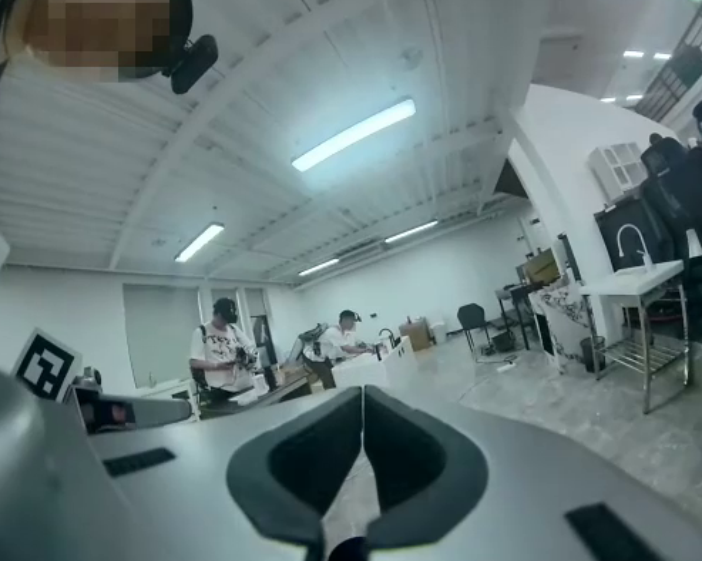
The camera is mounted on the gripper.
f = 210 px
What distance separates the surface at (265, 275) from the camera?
15.7 ft

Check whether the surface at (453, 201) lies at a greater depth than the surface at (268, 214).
Yes

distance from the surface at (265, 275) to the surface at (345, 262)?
6.1 ft

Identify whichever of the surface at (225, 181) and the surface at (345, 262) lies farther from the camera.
The surface at (345, 262)

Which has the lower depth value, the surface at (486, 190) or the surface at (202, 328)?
The surface at (202, 328)

